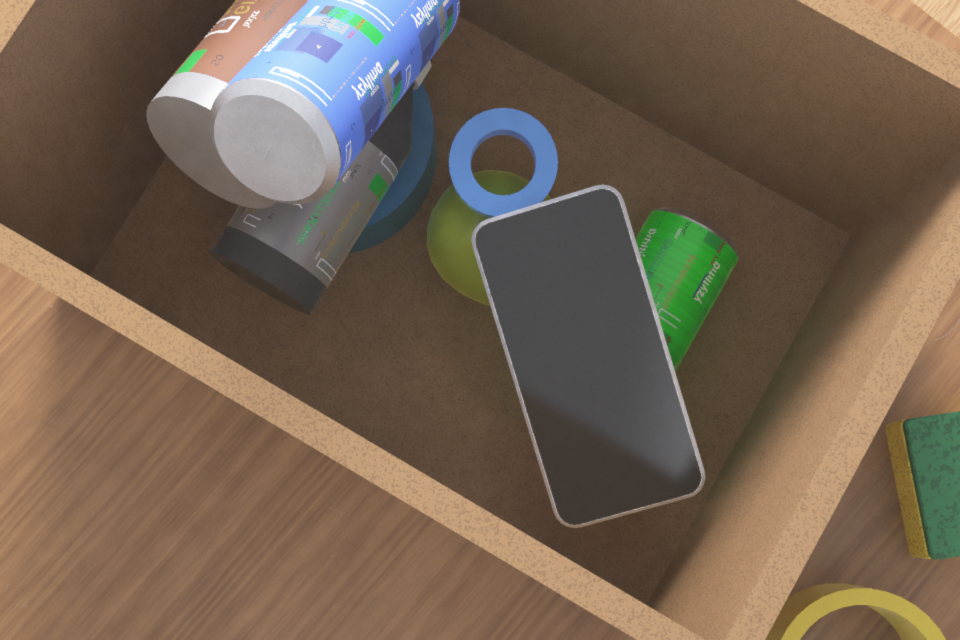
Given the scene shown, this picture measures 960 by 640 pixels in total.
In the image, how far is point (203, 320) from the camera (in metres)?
0.708

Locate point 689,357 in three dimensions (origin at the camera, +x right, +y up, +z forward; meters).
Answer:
(0.115, -0.021, 0.704)

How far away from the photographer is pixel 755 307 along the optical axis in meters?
0.708

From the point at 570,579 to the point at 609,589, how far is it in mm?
15

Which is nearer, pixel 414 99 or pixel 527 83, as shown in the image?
pixel 414 99

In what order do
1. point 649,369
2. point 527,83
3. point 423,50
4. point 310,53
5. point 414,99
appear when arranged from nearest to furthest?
point 310,53 < point 423,50 < point 649,369 < point 414,99 < point 527,83

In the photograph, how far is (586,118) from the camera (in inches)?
28.52

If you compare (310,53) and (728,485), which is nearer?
(310,53)

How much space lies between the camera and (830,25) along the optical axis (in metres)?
0.511

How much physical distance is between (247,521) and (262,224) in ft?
0.587

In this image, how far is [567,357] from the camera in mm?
616

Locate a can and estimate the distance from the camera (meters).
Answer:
[323, 91], 0.459 meters

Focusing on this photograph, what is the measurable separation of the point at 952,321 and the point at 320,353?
0.350m

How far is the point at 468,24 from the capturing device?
73.3 centimetres

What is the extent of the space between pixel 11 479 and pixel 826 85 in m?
0.470

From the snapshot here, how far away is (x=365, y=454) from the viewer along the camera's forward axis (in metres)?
0.481

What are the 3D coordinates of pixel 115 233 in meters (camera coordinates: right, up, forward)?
(-0.203, 0.048, 0.714)

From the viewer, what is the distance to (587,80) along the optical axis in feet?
2.350
